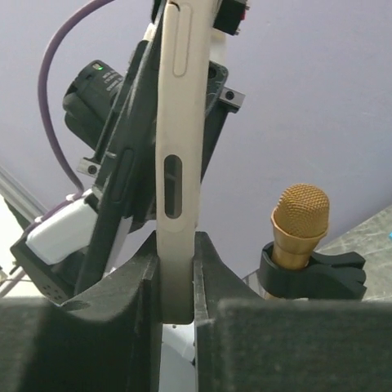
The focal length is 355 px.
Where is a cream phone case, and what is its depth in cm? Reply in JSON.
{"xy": [178, 122], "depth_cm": 10.1}
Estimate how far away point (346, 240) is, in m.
0.697
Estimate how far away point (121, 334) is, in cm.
6.1
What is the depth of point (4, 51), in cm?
65.4
